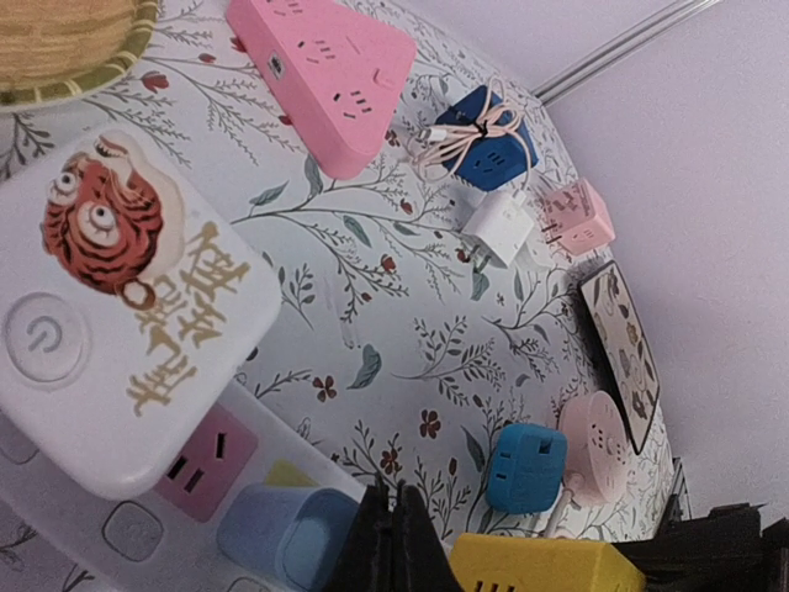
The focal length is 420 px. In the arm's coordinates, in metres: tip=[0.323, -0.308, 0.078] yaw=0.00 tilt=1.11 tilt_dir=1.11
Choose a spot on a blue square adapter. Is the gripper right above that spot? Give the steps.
Blue square adapter: at (527, 469)
Spot straight below the gripper: (295, 497)
Error right in the picture: about 0.156 m
Error up in the picture: about 0.014 m
Picture right, in the arm's axes = (cos(yaw), sin(yaw)) = (cos(0.00), sin(0.00)) = (1.000, 0.000)
Picture up, in the arm's axes = (-sin(yaw), cos(yaw)) = (0.000, 1.000)
Move = error right * picture right + error up * picture up = 0.156 * (1.000, 0.000) + 0.014 * (0.000, 1.000) = (0.156, 0.014) m
New position = tip + move = (0.323, -0.308) + (0.156, 0.014) = (0.479, -0.294) m
Length of the move = sqrt(0.156^2 + 0.014^2) = 0.157 m
Lined up (within 0.02 m)? 0.157 >= 0.02, so no
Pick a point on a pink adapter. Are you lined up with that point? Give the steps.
Pink adapter: at (335, 67)
Spot straight below the gripper: (295, 497)
Error right in the picture: about -0.006 m, after correcting for the viewing angle (in raw pixels, the point is right of the landing spot)
Error up in the picture: about 0.221 m
Picture right, in the arm's axes = (cos(yaw), sin(yaw)) = (cos(0.00), sin(0.00)) = (1.000, 0.000)
Picture up, in the arm's axes = (-sin(yaw), cos(yaw)) = (0.000, 1.000)
Move = error right * picture right + error up * picture up = -0.006 * (1.000, 0.000) + 0.221 * (0.000, 1.000) = (-0.006, 0.221) m
New position = tip + move = (0.323, -0.308) + (-0.006, 0.221) = (0.317, -0.087) m
Length of the move = sqrt((-0.006)^2 + 0.221^2) = 0.221 m
Lined up (within 0.02 m)? 0.221 >= 0.02, so no
